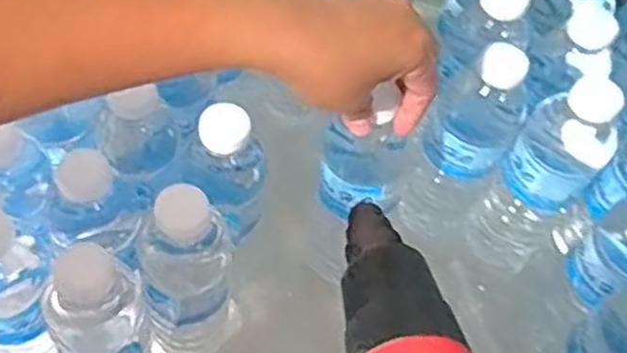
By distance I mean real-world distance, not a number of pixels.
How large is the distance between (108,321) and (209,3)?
223 mm

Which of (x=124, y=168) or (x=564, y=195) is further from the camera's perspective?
(x=564, y=195)

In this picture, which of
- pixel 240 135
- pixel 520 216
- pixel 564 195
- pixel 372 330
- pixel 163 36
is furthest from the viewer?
pixel 520 216

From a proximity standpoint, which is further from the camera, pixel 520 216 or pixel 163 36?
pixel 520 216

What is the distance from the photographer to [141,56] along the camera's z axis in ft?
1.094

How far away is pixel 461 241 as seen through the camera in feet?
2.151

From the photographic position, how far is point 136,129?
0.483 meters

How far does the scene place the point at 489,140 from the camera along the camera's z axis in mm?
559

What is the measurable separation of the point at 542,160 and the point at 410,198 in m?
0.135

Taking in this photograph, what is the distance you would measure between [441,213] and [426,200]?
0.056 feet

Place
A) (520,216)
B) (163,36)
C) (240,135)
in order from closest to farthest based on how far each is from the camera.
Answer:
(163,36) → (240,135) → (520,216)

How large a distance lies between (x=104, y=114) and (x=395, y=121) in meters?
0.183

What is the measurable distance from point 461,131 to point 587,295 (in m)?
0.138

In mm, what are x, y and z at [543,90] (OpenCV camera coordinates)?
(165, -62, 558)

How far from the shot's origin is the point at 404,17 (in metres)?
0.409

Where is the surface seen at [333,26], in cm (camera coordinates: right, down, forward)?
(1.0, -7.7, 38.7)

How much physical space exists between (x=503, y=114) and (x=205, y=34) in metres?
0.281

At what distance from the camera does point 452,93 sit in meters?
0.556

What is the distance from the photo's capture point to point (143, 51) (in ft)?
1.090

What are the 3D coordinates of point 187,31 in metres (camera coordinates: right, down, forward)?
(-0.057, -0.066, 0.337)

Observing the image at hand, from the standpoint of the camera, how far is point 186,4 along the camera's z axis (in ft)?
1.098

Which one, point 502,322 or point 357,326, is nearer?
point 357,326

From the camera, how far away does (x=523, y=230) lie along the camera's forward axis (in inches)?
25.02
